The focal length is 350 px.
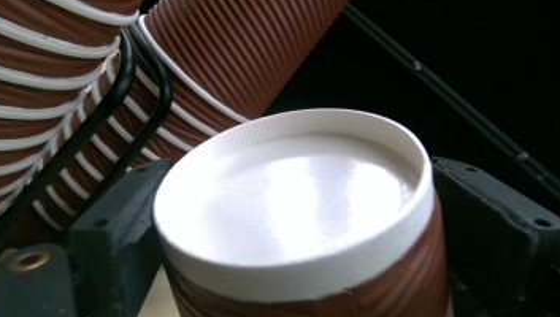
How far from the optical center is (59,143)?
0.145 meters

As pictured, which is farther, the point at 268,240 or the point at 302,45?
the point at 302,45

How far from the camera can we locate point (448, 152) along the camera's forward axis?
42.35 inches

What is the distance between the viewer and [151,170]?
9.2cm

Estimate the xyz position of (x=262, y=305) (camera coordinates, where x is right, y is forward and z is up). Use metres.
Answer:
(-0.003, 0.063, -0.027)

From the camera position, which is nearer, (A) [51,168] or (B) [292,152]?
(B) [292,152]

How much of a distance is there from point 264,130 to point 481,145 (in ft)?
3.594

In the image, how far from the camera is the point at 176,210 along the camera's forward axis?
0.260ft

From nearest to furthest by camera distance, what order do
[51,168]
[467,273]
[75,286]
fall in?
1. [75,286]
2. [467,273]
3. [51,168]

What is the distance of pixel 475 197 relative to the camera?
79mm

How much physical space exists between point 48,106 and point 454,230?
13.4 centimetres

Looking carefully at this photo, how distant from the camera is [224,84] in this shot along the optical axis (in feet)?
0.558

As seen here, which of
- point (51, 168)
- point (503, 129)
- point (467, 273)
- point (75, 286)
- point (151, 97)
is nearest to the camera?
point (75, 286)

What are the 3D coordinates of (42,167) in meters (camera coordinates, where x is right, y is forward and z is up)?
(-0.104, 0.145, -0.004)

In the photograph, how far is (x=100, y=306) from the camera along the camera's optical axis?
0.068 metres

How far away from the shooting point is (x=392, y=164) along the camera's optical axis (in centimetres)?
8.9

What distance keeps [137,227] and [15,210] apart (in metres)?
0.116

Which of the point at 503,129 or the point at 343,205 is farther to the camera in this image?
the point at 503,129

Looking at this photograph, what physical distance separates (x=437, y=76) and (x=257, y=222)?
1.145 meters

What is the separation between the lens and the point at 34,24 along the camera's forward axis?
0.092 meters

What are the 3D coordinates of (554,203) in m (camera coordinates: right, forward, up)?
(0.742, 0.957, -0.123)

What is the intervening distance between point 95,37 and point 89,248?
77mm

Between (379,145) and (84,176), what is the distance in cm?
15.6
